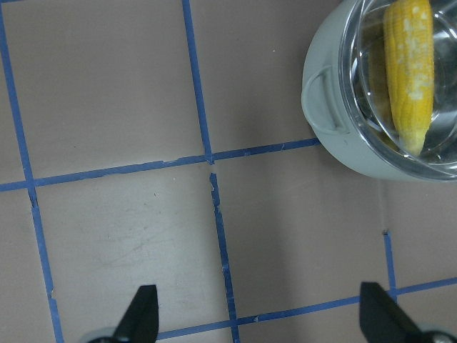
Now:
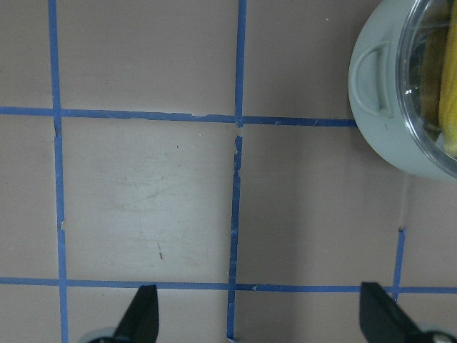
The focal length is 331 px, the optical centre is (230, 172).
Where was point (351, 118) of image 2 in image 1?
[315, 137]
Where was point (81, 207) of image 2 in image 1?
[68, 272]
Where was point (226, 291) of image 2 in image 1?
[228, 329]
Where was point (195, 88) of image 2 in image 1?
[161, 135]
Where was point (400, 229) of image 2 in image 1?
[384, 233]
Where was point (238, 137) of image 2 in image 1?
[211, 174]
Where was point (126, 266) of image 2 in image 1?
hidden
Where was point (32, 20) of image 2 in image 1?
out of view
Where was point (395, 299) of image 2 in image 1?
[394, 300]
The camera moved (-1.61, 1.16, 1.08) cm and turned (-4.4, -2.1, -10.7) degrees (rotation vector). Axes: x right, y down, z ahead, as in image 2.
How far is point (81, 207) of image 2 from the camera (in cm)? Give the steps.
Same point in image 1: (68, 272)
Lens distortion: small
Corrected for the turn = (68, 272) rotated by (4.4, 2.1, 10.7) degrees = (72, 214)
Disparity in x = 72 - 81 = -9 px, too small to triangulate
Depth ≈ 45.2 cm
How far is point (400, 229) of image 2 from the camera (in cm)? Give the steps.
Same point in image 1: (384, 233)
Lens distortion: small
Corrected for the turn = (384, 233) rotated by (4.4, 2.1, 10.7) degrees = (385, 237)
Disparity in x = 385 - 400 = -15 px
Pixels from centre = 385 - 230 = 155 px
Depth = (focal length × move right - pixels from centre × move ahead) / disparity = (331 × (-1.61) - 155 × 1.08) / (-15) = (-532.91 - 167.4) / (-15) = -700.31 / (-15) = 46.7 cm
